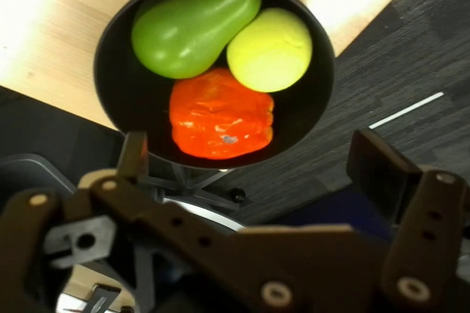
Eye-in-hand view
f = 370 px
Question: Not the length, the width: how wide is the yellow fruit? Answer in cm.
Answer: 5.8cm.

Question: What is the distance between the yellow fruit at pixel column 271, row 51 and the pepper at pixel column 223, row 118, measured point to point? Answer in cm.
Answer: 5.8cm.

